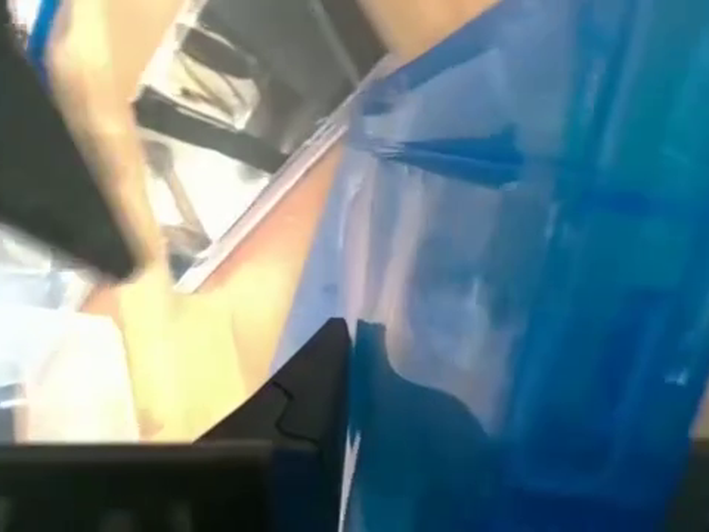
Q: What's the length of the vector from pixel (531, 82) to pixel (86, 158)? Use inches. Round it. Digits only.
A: 5
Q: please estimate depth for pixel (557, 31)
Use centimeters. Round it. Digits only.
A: 12
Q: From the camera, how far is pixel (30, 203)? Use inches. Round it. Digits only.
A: 4
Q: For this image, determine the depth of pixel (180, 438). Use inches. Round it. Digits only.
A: 8
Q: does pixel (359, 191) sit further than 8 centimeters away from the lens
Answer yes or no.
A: Yes.
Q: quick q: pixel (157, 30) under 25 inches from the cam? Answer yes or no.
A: Yes.
